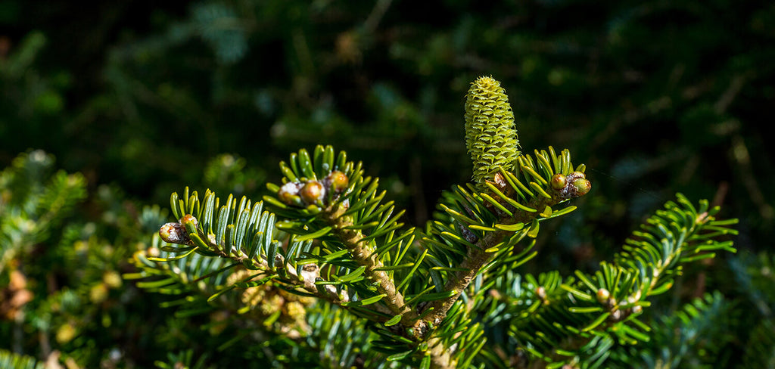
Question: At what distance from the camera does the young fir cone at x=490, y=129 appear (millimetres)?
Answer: It's about 303 millimetres away.

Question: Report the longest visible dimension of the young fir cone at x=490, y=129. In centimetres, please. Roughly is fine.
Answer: About 5 centimetres.

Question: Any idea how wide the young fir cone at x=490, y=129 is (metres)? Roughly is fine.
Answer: It measures about 0.02 metres.

